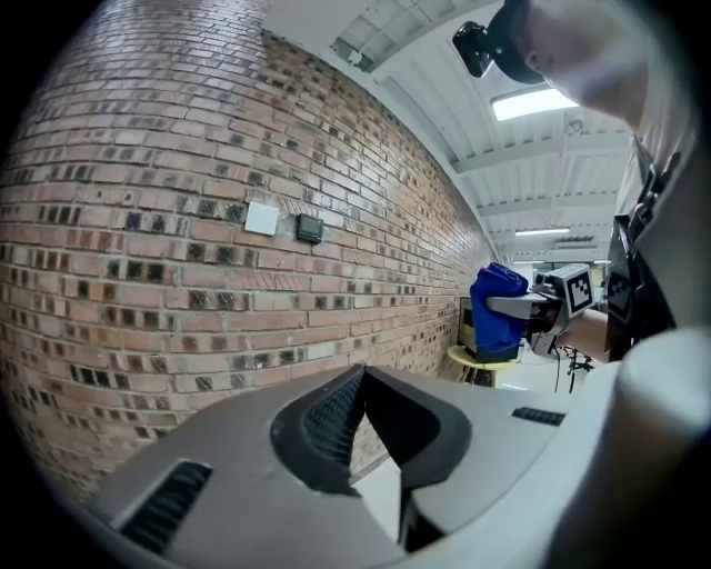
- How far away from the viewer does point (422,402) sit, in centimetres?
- 6.2 centimetres
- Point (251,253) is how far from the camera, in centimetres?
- 43.3 centimetres
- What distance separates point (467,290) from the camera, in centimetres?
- 187.6 centimetres
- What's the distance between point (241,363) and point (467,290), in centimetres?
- 225.9 centimetres
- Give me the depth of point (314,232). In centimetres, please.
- 54.9 centimetres
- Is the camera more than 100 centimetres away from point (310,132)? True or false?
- false
